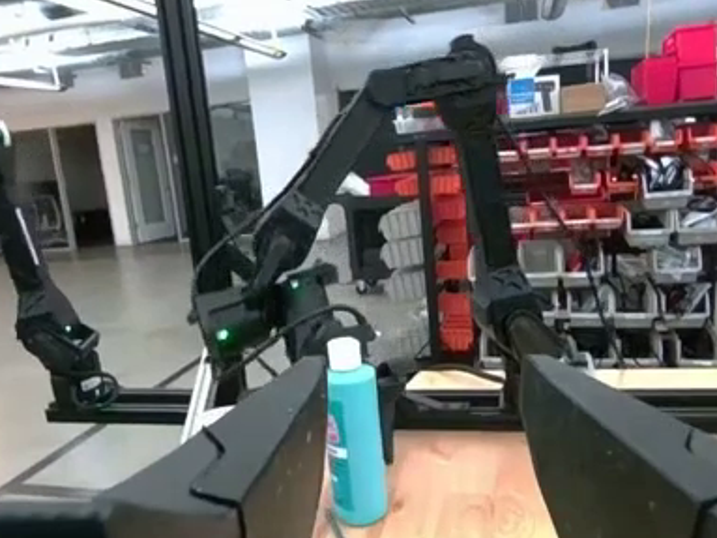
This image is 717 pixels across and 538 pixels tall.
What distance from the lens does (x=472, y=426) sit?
26.96 inches

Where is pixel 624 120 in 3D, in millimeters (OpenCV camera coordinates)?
(901, -501, 2033)

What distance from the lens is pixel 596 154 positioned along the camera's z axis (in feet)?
6.784

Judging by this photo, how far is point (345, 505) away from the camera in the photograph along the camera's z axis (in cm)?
54.0

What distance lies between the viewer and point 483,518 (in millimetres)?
523

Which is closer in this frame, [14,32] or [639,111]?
[639,111]

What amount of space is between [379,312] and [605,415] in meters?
3.446

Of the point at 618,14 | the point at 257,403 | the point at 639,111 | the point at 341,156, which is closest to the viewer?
the point at 257,403

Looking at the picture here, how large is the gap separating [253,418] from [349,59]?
5.508m

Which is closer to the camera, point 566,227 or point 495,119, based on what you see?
point 495,119

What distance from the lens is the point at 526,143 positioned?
2.162m

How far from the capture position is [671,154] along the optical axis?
2004mm

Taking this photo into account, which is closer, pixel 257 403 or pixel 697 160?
pixel 257 403

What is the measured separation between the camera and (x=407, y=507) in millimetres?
551

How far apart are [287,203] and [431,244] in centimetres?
219.4

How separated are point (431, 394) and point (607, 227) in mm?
1569

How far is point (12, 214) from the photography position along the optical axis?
0.728 metres

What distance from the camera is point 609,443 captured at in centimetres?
7.4

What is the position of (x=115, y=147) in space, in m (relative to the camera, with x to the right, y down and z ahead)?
(-2.133, -1.065, 5.295)

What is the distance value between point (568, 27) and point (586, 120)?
3.165 m

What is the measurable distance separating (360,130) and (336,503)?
354 millimetres

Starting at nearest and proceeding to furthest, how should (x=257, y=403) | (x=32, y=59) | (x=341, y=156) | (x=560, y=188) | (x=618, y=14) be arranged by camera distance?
(x=257, y=403) < (x=341, y=156) < (x=560, y=188) < (x=618, y=14) < (x=32, y=59)

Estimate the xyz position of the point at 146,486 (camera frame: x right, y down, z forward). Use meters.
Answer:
(-0.021, 0.022, 0.060)
